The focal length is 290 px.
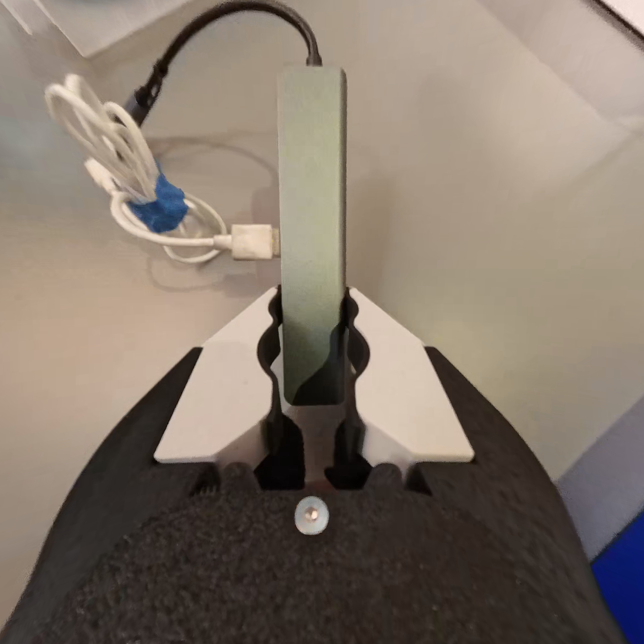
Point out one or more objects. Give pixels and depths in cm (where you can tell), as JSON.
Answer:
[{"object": "grey table", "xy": [492, 198], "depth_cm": 17.7}, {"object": "white USB plug", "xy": [253, 243], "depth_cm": 12.4}, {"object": "white cable", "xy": [124, 154]}, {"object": "hub", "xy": [311, 213], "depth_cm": 11.6}]

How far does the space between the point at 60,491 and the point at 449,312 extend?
9.21 inches

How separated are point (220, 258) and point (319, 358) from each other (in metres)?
0.100

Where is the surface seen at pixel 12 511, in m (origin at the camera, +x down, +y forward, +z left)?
(0.101, 0.150, 0.164)

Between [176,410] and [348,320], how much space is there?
0.248 ft

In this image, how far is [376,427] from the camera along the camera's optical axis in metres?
0.069

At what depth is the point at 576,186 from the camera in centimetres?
17.7

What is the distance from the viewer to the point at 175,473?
0.060 metres

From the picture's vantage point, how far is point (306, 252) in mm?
118

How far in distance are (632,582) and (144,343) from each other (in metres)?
0.253

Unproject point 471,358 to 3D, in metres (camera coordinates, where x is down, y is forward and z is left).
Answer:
(0.020, 0.159, -0.083)

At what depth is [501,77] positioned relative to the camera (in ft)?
0.638

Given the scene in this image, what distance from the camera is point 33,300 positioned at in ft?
0.569

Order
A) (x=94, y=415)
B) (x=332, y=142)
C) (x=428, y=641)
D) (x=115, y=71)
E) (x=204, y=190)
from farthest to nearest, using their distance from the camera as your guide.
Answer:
1. (x=115, y=71)
2. (x=204, y=190)
3. (x=94, y=415)
4. (x=332, y=142)
5. (x=428, y=641)

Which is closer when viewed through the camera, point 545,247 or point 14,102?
point 545,247

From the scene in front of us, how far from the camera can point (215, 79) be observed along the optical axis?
0.202 m

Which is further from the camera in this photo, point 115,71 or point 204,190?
point 115,71

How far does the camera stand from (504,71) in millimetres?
195
